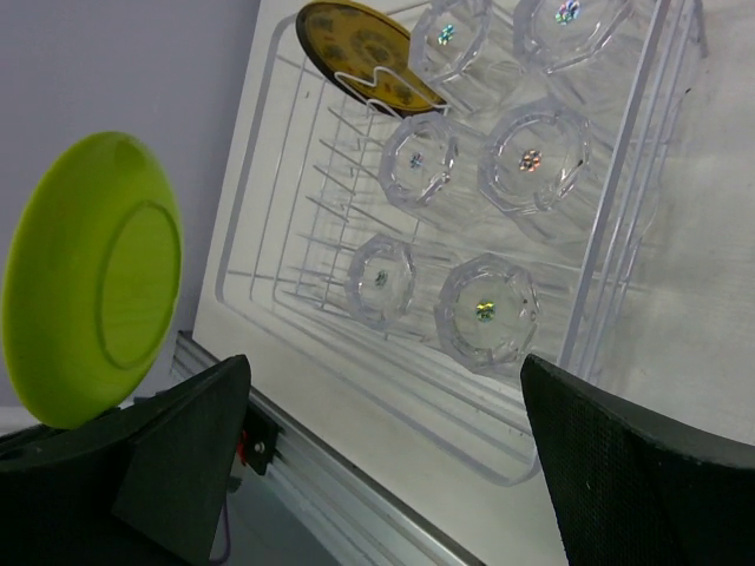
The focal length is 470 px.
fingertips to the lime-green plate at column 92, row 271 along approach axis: 0.056m.
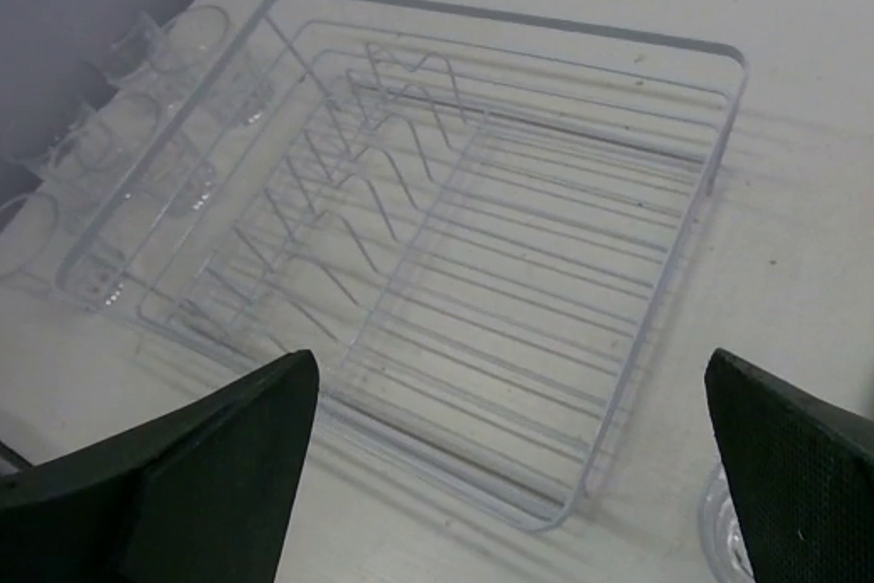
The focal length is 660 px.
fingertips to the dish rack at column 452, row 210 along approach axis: 0.300m.
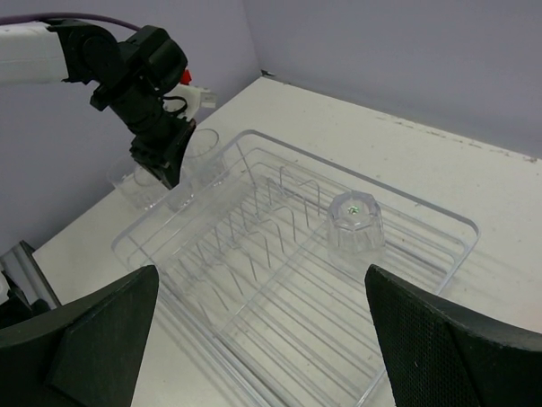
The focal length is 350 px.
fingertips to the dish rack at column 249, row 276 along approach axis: 0.210m.
